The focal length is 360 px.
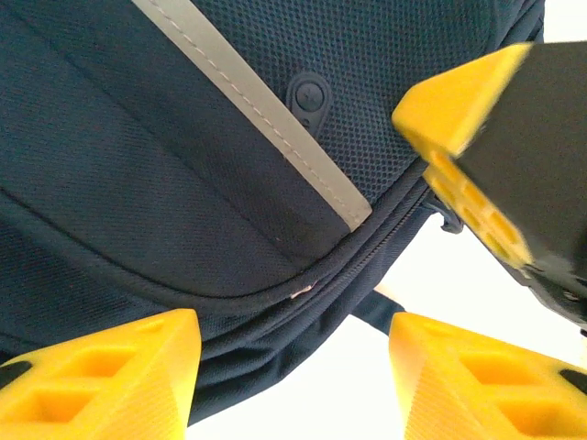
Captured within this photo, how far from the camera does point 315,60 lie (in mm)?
96

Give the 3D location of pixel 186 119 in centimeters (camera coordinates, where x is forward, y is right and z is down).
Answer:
(9.7, -2.8, -2.7)

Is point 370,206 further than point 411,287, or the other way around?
point 411,287

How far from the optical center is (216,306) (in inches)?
4.89

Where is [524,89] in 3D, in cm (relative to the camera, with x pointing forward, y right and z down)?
(6.6, 4.3, -2.4)

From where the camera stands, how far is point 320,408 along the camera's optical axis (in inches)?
9.41

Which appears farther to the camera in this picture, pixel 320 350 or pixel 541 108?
pixel 320 350

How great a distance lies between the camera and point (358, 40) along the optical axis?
0.320ft

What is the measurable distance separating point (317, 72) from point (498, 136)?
0.05 metres

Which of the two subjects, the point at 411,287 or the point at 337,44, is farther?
the point at 411,287

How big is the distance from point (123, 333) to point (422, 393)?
63 mm

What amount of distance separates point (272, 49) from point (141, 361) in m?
0.08

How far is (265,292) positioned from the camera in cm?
13.0

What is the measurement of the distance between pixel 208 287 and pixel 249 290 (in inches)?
0.58

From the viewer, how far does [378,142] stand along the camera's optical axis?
109 mm

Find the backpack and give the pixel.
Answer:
[138,183]

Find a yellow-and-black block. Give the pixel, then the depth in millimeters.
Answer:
[495, 155], 71 millimeters

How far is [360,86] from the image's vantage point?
0.10 m

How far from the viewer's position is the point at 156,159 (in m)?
0.10
